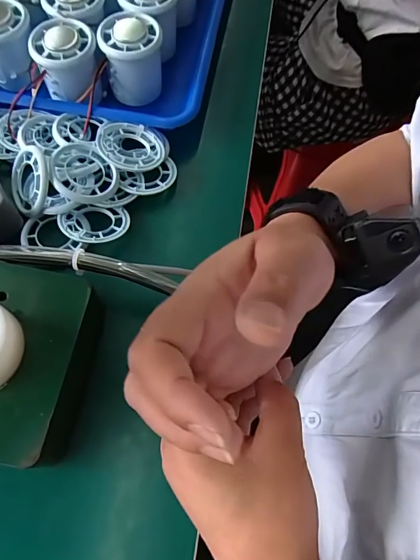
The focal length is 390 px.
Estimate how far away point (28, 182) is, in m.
0.32
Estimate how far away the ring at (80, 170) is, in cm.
31.9
